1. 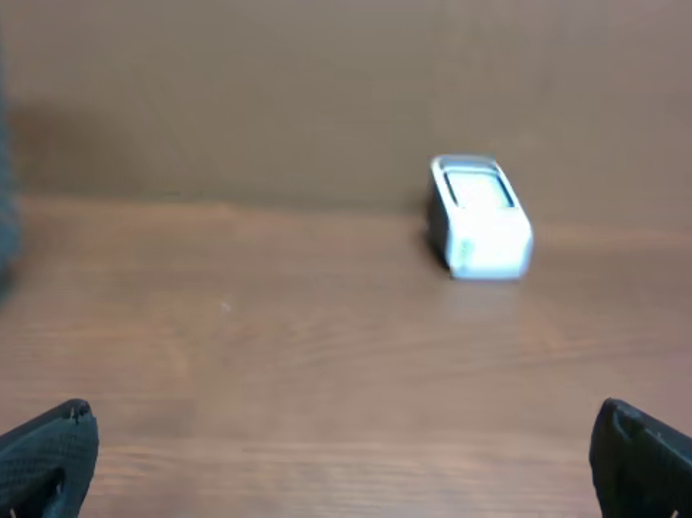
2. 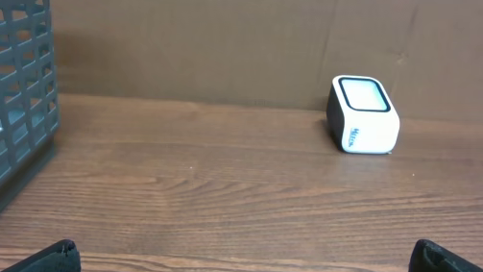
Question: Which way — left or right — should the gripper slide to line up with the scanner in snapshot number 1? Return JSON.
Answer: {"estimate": "right"}

